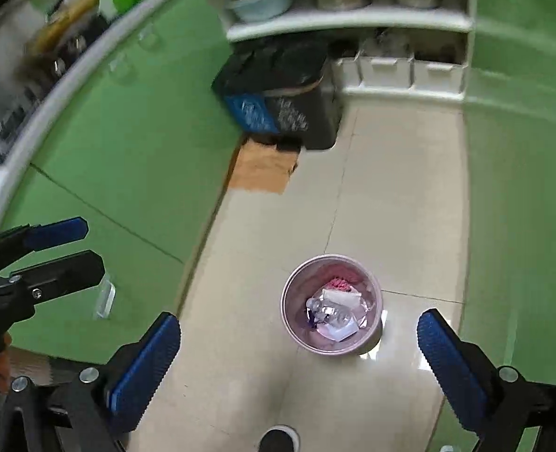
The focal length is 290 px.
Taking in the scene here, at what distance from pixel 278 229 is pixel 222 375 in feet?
1.785

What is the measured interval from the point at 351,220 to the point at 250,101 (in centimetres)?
53.9

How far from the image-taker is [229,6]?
0.902 m

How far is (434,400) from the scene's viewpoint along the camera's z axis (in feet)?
1.987

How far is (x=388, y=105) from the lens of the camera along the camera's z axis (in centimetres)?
109.2

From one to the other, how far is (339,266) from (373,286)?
11.2 cm

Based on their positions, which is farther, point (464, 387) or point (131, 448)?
point (131, 448)

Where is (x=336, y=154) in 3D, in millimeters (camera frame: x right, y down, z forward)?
(225, -279, 1077)

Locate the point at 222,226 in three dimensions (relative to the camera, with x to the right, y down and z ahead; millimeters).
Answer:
(-217, 0, 1116)

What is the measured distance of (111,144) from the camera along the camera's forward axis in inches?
25.69

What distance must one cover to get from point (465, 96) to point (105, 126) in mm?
1232

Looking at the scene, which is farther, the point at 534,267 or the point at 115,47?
the point at 115,47

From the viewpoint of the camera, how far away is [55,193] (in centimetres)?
52.0

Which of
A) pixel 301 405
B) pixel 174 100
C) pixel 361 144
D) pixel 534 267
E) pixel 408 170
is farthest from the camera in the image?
pixel 361 144

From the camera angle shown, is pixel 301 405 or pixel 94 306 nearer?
pixel 94 306

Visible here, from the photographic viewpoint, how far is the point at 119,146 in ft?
2.233

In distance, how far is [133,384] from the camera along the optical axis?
7.1 cm

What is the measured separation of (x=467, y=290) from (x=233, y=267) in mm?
774

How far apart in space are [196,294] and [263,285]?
273 millimetres

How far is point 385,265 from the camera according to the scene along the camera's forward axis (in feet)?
2.733

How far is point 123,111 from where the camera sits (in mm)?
664

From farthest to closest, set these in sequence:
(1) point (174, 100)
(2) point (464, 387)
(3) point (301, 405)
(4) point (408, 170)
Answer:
1. (4) point (408, 170)
2. (1) point (174, 100)
3. (3) point (301, 405)
4. (2) point (464, 387)

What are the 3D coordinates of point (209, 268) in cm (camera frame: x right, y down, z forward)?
(-25.8, 15.7, 105.3)
